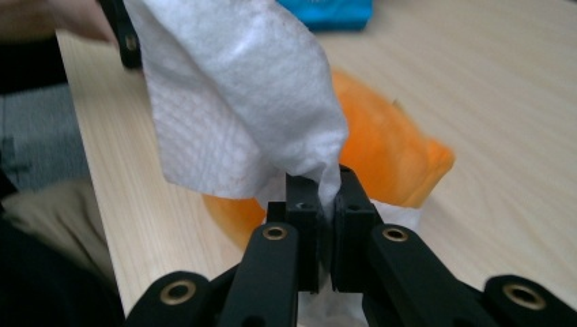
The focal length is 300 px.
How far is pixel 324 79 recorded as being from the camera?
8.4 cm

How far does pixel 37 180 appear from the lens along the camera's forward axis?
105.1cm

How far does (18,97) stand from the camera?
1.34 meters

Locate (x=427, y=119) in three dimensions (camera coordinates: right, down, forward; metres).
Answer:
(0.125, -0.040, 0.265)

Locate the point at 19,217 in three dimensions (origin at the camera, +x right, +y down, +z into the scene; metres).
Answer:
(-0.284, 0.057, 0.311)

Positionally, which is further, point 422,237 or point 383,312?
point 422,237

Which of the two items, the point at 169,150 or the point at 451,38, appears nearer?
the point at 169,150

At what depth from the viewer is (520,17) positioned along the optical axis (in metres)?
0.37

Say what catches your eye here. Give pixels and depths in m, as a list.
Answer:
- white wipe (238, 102): 0.079 m

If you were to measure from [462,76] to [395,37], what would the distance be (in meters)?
0.09

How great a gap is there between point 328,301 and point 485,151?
0.725 feet

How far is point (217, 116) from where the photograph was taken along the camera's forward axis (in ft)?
0.30

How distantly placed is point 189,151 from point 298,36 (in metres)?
0.05

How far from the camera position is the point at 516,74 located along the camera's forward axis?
299 mm

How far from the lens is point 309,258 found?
76 millimetres

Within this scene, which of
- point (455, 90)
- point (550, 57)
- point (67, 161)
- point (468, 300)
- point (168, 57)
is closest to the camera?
point (468, 300)

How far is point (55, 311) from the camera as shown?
23.6 centimetres

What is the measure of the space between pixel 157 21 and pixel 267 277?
0.223 feet
